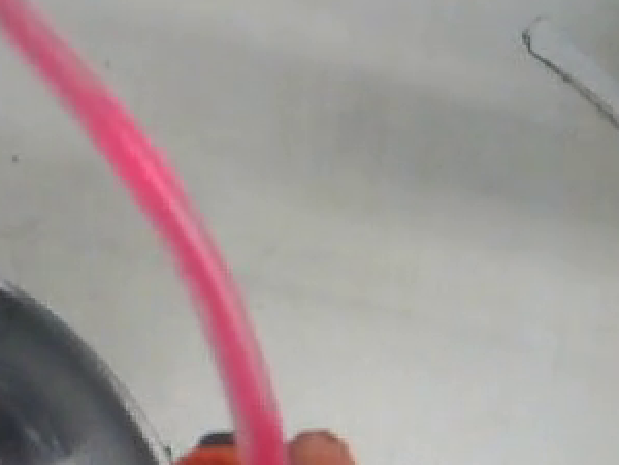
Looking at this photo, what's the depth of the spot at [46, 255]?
Close to 313 mm.
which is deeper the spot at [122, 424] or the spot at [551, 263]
The more distant is the spot at [551, 263].
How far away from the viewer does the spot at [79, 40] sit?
It's about 348 mm away.
